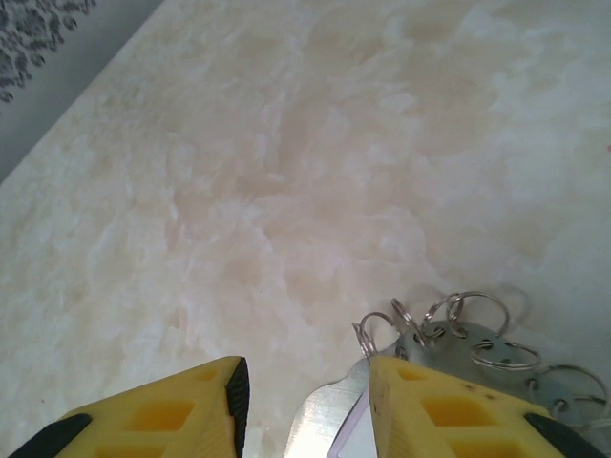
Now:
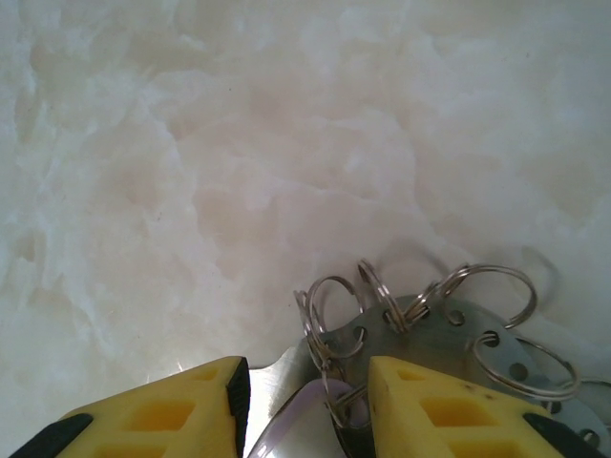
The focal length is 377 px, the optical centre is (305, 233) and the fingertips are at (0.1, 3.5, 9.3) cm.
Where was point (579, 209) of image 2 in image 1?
[536, 253]
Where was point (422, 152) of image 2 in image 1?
[428, 229]
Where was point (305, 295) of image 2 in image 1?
[359, 325]
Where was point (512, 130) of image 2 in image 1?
[485, 208]
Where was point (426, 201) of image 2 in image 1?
[434, 260]
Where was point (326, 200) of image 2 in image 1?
[369, 267]
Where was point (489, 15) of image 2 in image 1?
[461, 139]
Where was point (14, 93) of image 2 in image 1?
[164, 222]
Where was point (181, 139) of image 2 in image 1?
[273, 238]
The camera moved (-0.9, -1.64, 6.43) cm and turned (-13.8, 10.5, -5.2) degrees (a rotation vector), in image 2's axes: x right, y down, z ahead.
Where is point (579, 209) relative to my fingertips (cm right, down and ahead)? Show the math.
Same point in image 1: (536, 253)
Lens distortion: small
Corrected for the turn = (536, 253) rotated by (13.8, -10.5, 5.2) degrees = (453, 180)
Parallax in x = 453 - 579 = -126 px
Pixels from centre = 453 - 305 = 148 px
Depth = (focal length * move right - pixels from centre * move ahead) / parallax = (377 * (-0.9) - 148 * 6.43) / (-126) = (-339.3 - 951.64) / (-126) = -1290.94 / (-126) = 10.2 cm
Right of the camera = (x - centre x) * depth / focal length = (579 - 305) * 10.2 / 377 = 7.4 cm
Down from the camera = (y - centre y) * depth / focal length = (209 - 233) * 10.2 / 377 = -0.6 cm
From the fingertips = (right, down, depth) - fingertips = (7.4, -0.6, 10.2) - (0.1, 3.5, 9.3) = (7.3, -4.1, 0.9) cm
Between the fingers? no
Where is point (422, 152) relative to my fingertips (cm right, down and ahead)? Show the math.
Same point in image 1: (428, 229)
Lens distortion: small
Corrected for the turn = (428, 229) rotated by (13.8, -10.5, 5.2) degrees = (361, 146)
Parallax in x = 361 - 422 = -61 px
Pixels from centre = 361 - 305 = 56 px
Depth = (focal length * move right - pixels from centre * move ahead) / parallax = (377 * (-0.9) - 56 * 6.43) / (-61) = (-339.3 - 360.08) / (-61) = -699.38 / (-61) = 11.5 cm
Right of the camera = (x - centre x) * depth / focal length = (422 - 305) * 11.5 / 377 = 3.6 cm
Down from the camera = (y - centre y) * depth / focal length = (152 - 233) * 11.5 / 377 = -2.5 cm
From the fingertips = (right, down, depth) - fingertips = (3.6, -2.5, 11.5) - (0.1, 3.5, 9.3) = (3.5, -6.0, 2.2) cm
Between the fingers? no
